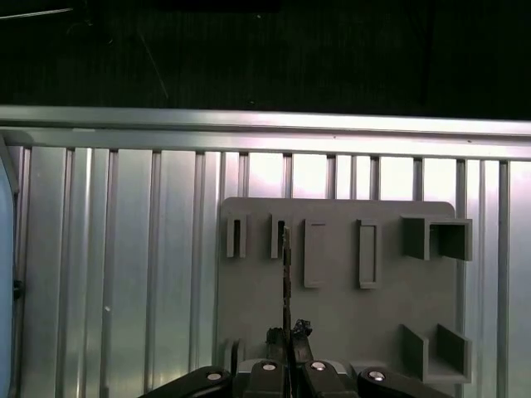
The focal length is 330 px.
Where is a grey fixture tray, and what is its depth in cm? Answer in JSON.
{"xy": [375, 264], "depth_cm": 27.7}
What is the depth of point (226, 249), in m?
0.265
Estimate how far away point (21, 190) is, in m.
0.292
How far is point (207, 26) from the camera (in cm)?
106.1
